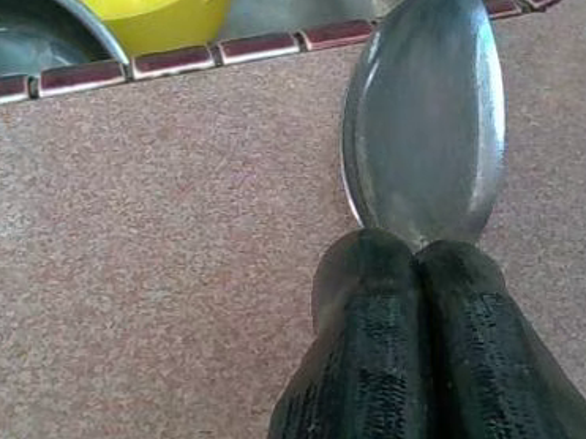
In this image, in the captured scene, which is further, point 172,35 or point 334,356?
point 172,35

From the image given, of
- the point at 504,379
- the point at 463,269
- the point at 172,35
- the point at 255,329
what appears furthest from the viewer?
the point at 172,35

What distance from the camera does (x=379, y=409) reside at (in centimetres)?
5.9

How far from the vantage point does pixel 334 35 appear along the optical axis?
0.150m

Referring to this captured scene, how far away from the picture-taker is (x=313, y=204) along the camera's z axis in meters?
0.123

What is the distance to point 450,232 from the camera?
0.119 metres

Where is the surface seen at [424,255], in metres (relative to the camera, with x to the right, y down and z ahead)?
(0.021, 0.006, 0.100)

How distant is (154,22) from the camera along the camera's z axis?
297 millimetres

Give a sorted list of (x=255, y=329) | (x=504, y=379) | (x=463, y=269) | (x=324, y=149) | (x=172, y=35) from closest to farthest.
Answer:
(x=504, y=379) → (x=463, y=269) → (x=255, y=329) → (x=324, y=149) → (x=172, y=35)

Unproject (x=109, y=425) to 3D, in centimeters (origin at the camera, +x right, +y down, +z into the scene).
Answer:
(-2.8, 3.2, 10.2)

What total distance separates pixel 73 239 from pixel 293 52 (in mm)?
64

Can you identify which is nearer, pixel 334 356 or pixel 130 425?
pixel 334 356

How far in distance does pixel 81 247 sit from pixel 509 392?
8.4 centimetres

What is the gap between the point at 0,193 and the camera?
0.125m

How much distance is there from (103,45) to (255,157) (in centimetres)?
14.9

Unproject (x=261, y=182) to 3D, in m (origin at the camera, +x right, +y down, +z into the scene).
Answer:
(-0.006, -0.007, 0.126)

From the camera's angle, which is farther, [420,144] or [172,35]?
[172,35]

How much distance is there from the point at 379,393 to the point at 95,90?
10.4 cm

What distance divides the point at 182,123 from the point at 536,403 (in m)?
0.096

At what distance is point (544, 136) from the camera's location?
133mm

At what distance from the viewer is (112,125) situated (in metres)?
0.134

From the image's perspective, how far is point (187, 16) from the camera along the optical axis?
0.308m
